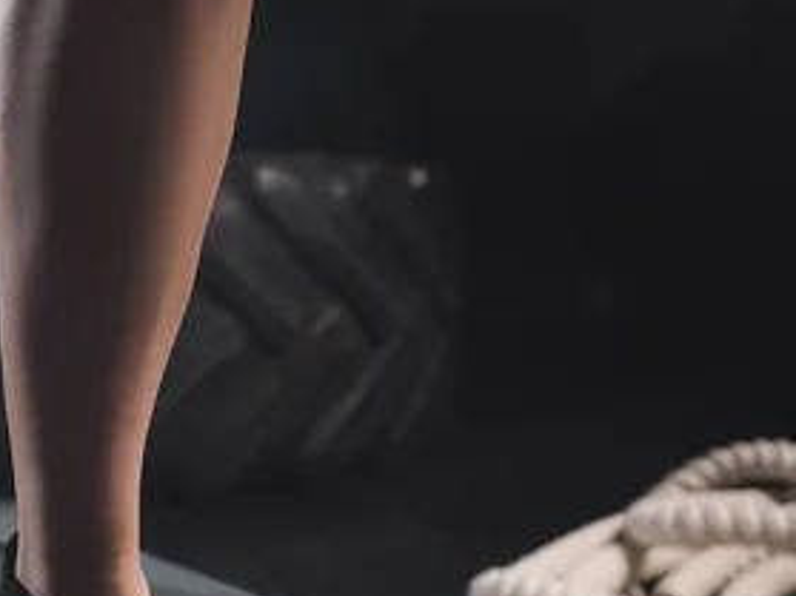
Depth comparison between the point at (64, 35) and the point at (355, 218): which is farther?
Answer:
Farther: the point at (355, 218)
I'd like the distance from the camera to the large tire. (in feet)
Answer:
It's roughly 7.7 feet from the lens.
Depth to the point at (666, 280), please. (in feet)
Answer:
Its depth is about 8.6 feet.
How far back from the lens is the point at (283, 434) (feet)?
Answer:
It's roughly 7.7 feet from the lens.
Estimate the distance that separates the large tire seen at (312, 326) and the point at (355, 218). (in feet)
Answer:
They're about 0.4 feet apart.
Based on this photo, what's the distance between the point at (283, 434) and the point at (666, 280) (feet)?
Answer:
The distance is about 1.6 feet.
